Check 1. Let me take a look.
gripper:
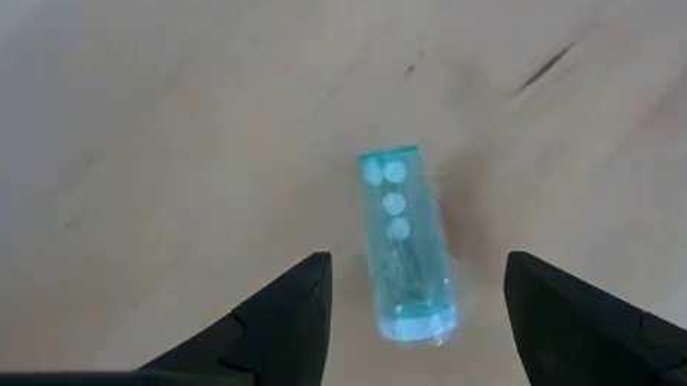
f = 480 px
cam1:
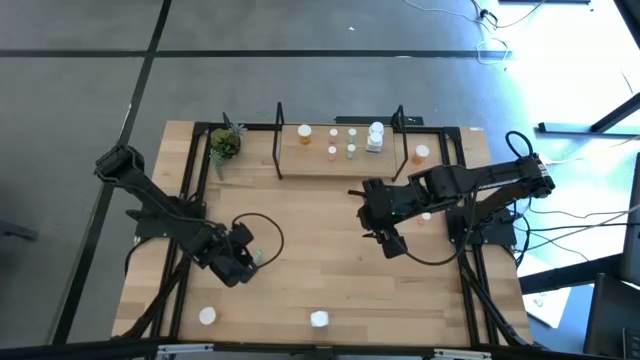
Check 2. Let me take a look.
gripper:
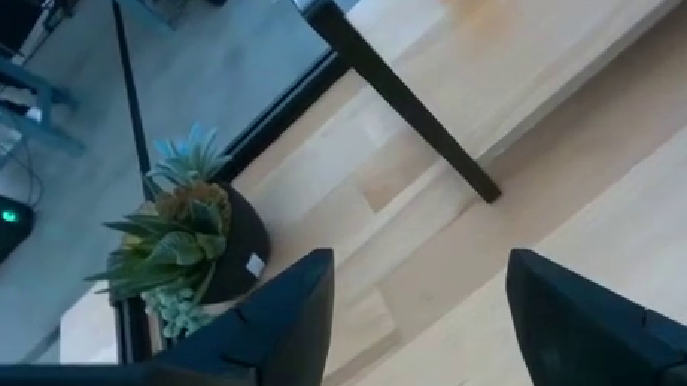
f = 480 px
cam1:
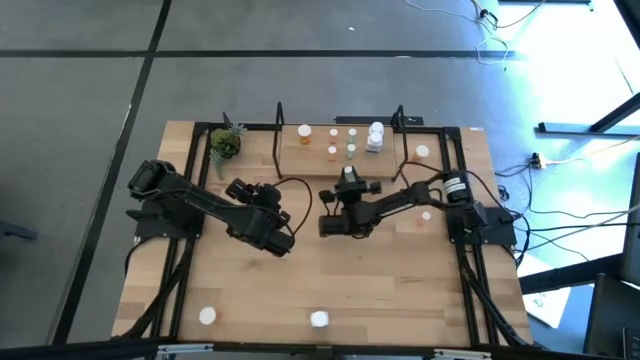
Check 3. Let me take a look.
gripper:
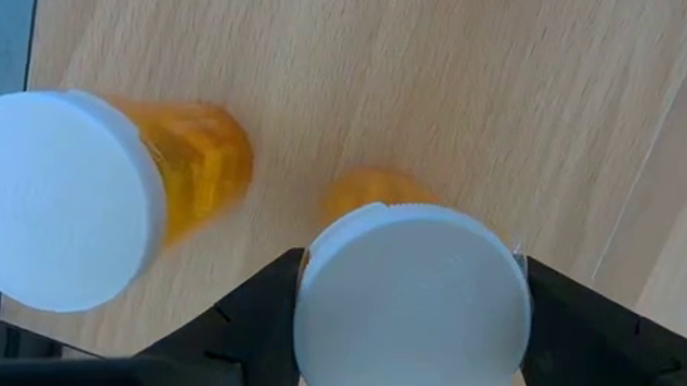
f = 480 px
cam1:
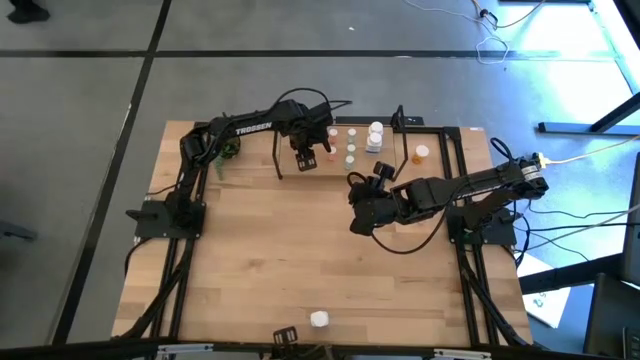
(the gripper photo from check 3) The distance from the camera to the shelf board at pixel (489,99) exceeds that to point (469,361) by 58 millimeters.
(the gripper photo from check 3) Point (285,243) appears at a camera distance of 162 millimeters.
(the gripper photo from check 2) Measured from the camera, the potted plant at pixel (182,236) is 334 millimeters away.
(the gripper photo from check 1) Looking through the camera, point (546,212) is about 180 millimeters away.
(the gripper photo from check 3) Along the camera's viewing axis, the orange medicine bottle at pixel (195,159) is 119 millimeters out.
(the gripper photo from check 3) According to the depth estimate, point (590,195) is 141 millimeters from the camera.
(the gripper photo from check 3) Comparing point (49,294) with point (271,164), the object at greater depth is point (271,164).
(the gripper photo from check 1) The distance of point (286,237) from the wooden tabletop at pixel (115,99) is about 77 millimeters.
